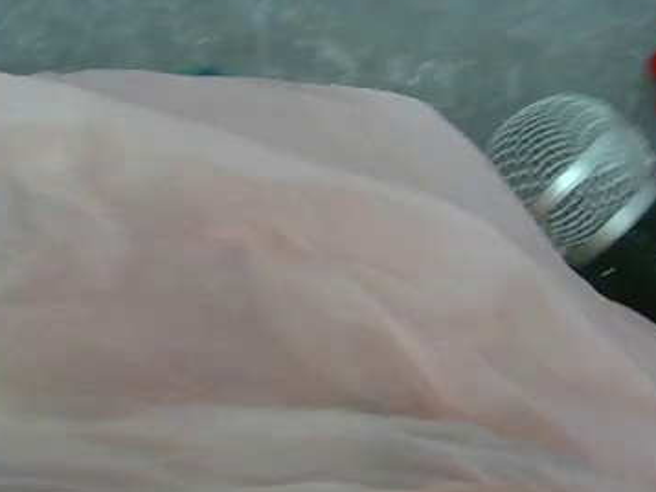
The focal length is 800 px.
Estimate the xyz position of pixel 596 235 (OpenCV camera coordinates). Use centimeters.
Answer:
(8.0, -0.2, 25.2)

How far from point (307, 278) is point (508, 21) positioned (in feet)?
0.65

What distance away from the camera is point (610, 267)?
25.9 centimetres

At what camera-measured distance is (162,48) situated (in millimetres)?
304

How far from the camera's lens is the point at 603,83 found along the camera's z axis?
1.005 ft

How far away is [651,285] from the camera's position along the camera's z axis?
0.842 ft

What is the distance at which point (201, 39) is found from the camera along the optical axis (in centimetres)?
30.6

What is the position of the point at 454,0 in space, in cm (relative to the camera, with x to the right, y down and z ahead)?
(4.6, -9.1, 31.2)

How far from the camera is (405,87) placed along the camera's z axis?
304mm

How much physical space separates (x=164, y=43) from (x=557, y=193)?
0.509 feet

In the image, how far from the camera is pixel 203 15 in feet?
1.01

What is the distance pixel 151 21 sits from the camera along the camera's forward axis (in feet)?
1.01

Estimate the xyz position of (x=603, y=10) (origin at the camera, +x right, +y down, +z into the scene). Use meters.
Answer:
(0.099, -0.085, 0.313)

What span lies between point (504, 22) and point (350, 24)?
0.185 feet

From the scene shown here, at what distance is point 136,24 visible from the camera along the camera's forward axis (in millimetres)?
306
